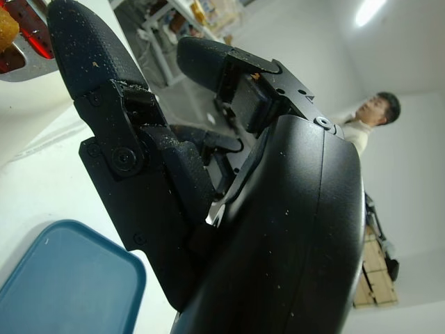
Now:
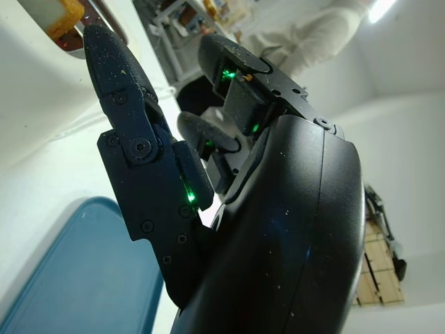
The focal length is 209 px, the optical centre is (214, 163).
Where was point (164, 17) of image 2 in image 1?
[153, 21]
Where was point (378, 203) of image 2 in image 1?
[369, 204]
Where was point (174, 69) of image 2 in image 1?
[164, 73]
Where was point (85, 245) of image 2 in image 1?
[49, 274]
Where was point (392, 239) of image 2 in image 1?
[384, 239]
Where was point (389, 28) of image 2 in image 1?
[375, 32]
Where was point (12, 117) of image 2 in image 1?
out of view
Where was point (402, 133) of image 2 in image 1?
[390, 134]
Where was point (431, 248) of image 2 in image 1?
[422, 248]
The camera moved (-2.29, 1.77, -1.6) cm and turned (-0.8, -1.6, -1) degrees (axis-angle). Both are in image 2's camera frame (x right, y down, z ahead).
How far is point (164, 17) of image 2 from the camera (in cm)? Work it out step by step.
Match in image 1: (153, 21)
Lens distortion: small
Without the rotation = (153, 21) rotated by (0.8, 1.6, 1) degrees = (161, 17)
Parallax in x = 161 - 164 = -3 px, too small to triangulate
Estimated depth ≈ 219.1 cm
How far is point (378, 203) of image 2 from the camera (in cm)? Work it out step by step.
Match in image 1: (369, 204)
Lens distortion: small
Without the rotation = (369, 204) rotated by (0.8, 1.6, 1) degrees = (377, 205)
Parallax in y = 205 - 203 = 2 px, too small to triangulate
Estimated depth ≈ 289.3 cm
